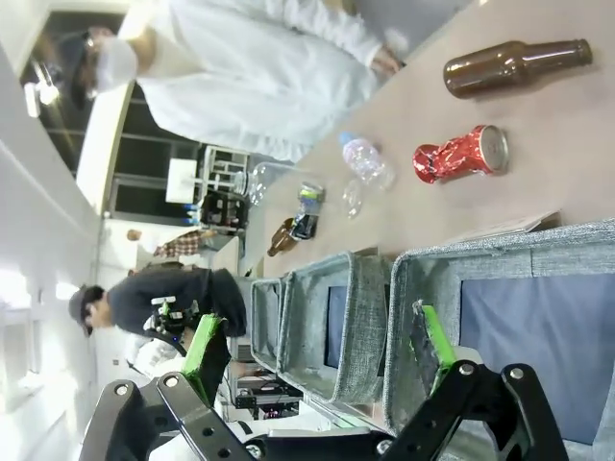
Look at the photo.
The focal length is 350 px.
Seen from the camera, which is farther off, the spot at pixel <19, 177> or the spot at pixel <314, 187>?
spot at pixel <19, 177>
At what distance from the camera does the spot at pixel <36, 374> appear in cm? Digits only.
233.2
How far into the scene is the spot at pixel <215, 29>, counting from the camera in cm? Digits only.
73.8
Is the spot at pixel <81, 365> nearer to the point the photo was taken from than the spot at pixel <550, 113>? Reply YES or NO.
NO.
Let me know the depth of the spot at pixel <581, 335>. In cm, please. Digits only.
23.7
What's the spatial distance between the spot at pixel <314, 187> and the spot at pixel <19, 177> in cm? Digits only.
315.9
